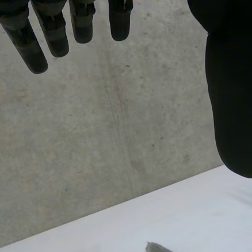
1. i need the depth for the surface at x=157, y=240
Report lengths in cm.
approx. 50.3 centimetres
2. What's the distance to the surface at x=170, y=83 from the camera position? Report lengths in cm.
approx. 76.9 centimetres
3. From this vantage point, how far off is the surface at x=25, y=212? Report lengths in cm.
approx. 66.4 centimetres
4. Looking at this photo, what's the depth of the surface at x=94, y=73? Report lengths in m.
approx. 0.698 metres
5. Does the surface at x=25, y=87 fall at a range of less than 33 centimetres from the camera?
no
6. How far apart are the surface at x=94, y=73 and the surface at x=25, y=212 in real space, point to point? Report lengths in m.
approx. 0.462 metres
